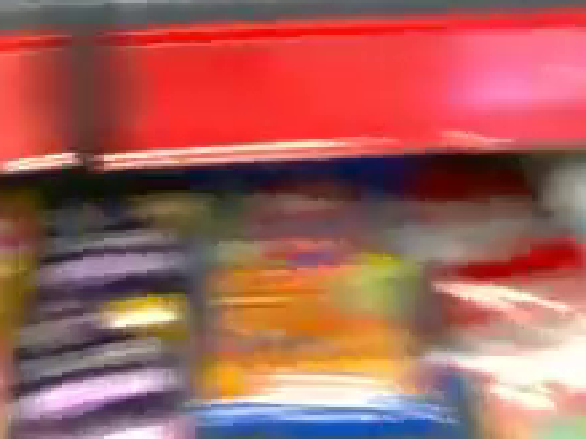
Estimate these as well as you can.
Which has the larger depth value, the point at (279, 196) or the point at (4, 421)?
point at (279, 196)

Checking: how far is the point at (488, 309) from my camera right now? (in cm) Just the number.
60.9

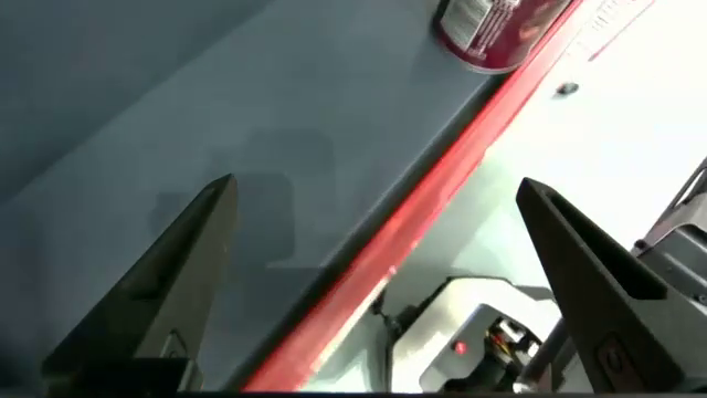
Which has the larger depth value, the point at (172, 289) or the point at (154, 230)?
point at (154, 230)

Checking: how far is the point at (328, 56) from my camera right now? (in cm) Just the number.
21.6

